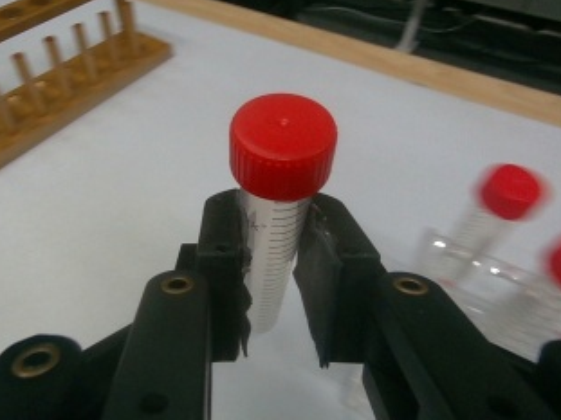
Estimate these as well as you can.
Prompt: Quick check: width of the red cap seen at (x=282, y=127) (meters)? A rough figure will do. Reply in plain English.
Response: The estimated width of the red cap seen at (x=282, y=127) is 0.02 meters.

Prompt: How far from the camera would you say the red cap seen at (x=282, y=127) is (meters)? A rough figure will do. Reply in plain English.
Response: From where the picture was taken, the red cap seen at (x=282, y=127) is about 0.07 meters away.

